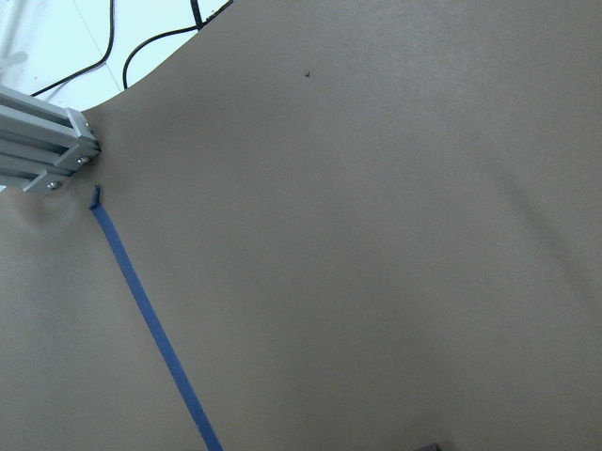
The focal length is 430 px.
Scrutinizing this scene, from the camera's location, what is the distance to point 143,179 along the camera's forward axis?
322 mm

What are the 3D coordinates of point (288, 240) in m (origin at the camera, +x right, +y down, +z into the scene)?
(-0.009, 0.011, 0.287)

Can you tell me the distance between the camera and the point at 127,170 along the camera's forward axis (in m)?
0.327

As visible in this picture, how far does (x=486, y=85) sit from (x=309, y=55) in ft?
0.372

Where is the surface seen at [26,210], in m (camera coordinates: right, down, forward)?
(-0.224, -0.011, 0.353)

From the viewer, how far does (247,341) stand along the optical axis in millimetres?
291

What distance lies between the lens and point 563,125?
243 millimetres

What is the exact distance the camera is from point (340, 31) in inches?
11.24

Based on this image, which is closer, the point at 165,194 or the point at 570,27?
the point at 570,27

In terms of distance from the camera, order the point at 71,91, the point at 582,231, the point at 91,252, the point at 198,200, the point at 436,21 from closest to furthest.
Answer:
the point at 582,231 < the point at 436,21 < the point at 198,200 < the point at 91,252 < the point at 71,91

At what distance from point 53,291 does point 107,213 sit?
0.079 meters

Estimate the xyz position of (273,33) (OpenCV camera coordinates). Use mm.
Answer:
(-20, -131, 299)

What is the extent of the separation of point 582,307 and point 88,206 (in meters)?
0.337

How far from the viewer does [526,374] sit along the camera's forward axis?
241 mm

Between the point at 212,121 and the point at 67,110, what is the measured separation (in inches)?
4.12

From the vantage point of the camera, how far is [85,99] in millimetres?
480

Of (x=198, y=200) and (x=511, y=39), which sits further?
(x=198, y=200)

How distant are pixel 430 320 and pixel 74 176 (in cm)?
28.2

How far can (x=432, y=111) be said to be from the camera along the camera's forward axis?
0.870 ft

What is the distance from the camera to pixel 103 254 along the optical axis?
0.329m

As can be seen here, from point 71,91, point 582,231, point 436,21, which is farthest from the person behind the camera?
point 71,91

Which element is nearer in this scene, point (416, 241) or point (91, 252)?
point (416, 241)

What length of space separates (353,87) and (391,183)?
6.8 centimetres
